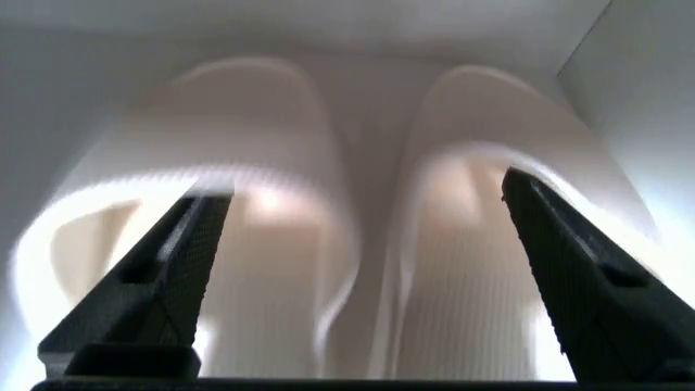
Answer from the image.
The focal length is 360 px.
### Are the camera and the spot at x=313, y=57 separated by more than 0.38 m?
No

